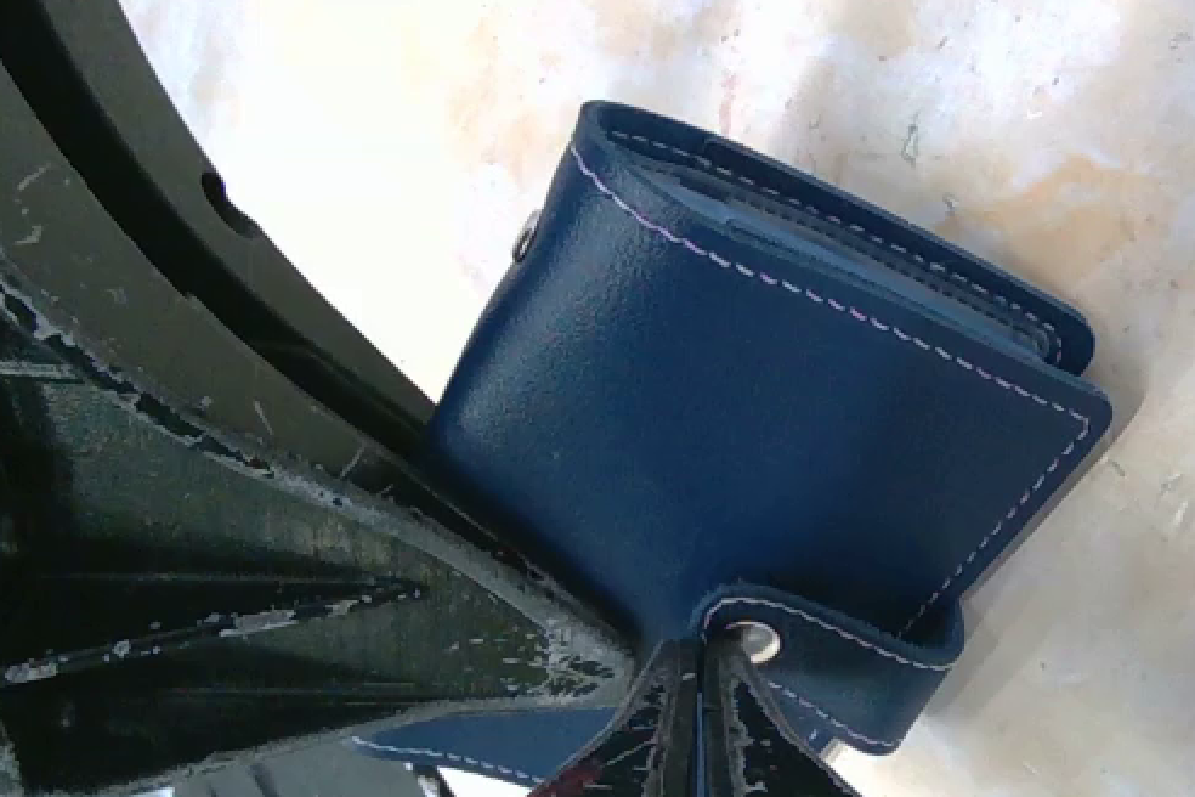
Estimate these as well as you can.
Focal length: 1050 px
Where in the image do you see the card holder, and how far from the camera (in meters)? (771, 392), 0.12 m
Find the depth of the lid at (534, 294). I can't spot any lid.
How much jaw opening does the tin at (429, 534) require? I can't spot any tin.
